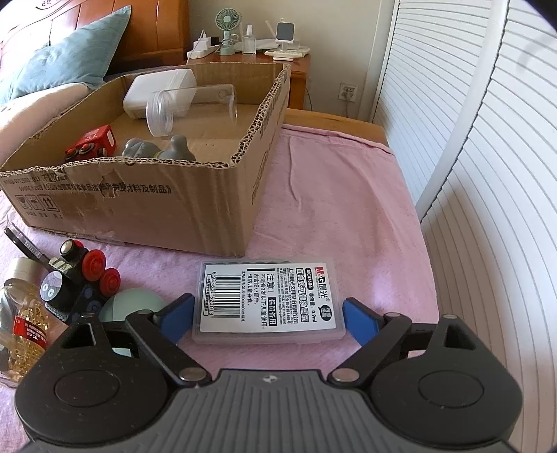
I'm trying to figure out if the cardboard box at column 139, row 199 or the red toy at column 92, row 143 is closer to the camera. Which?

The cardboard box.

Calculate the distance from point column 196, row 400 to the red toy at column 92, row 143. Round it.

26 cm.

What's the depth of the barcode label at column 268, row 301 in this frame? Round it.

15 cm.

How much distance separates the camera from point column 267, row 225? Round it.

20 cm.

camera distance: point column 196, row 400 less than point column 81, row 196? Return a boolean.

True

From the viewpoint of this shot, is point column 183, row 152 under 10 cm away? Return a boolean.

False

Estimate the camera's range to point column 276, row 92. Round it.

18 cm.

